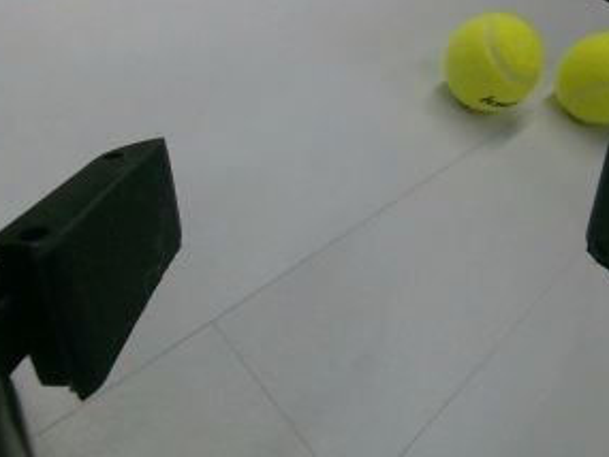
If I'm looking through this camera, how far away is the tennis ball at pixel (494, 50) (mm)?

294

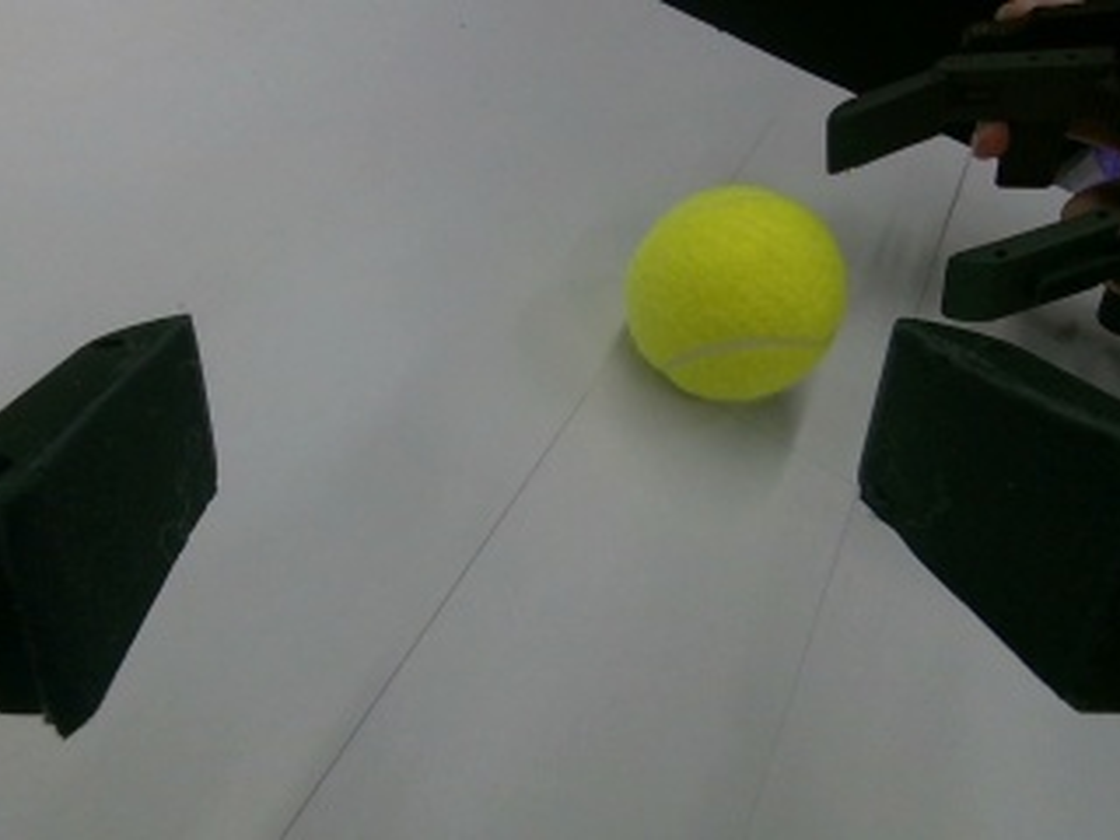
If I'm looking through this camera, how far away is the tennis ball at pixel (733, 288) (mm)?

212

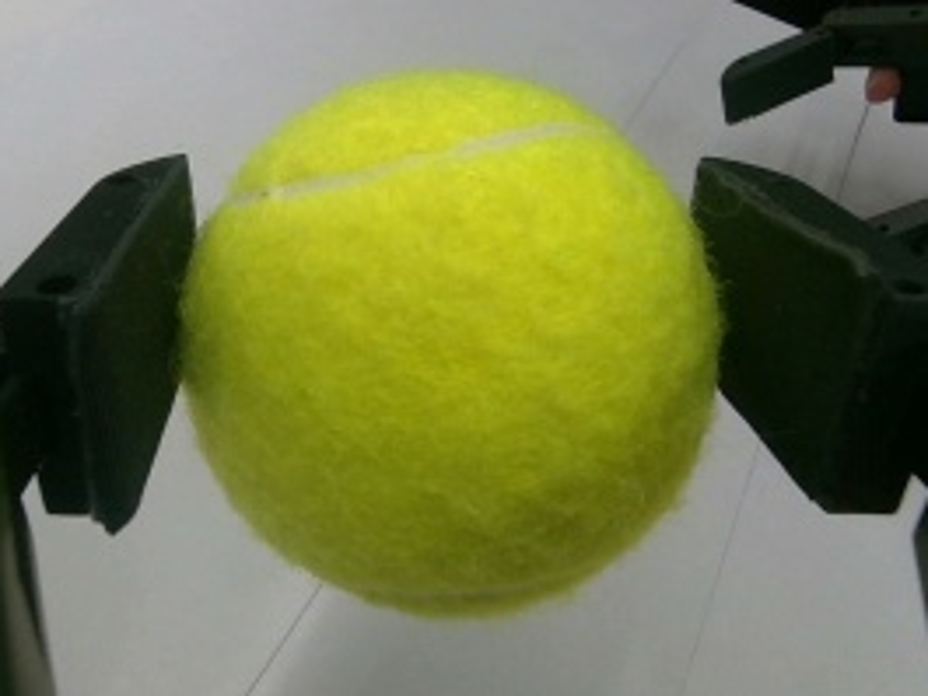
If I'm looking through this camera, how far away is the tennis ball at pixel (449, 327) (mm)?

75

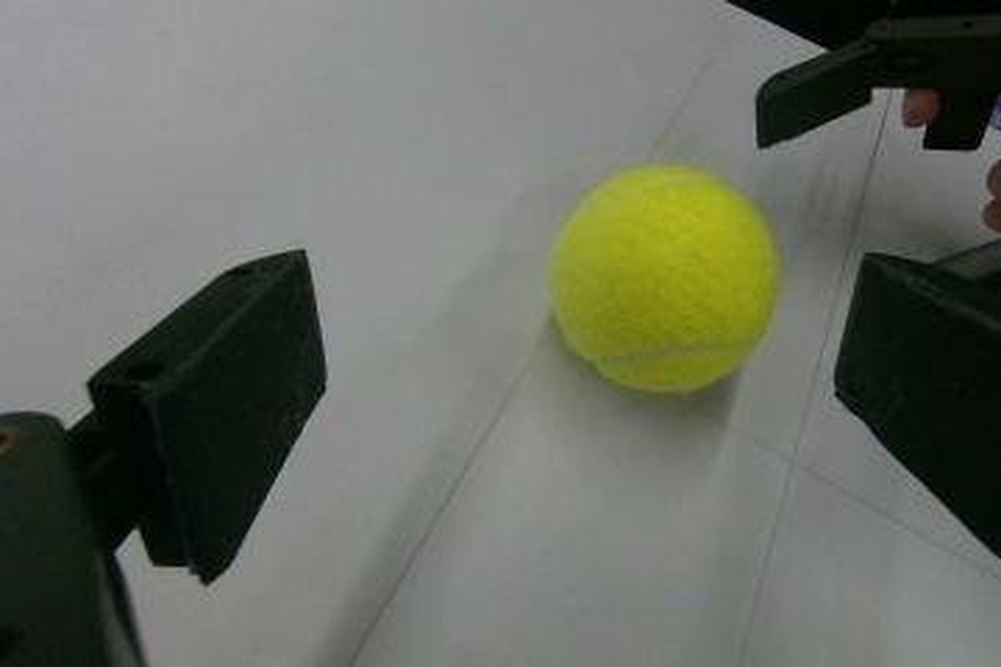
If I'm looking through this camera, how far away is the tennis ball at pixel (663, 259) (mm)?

153

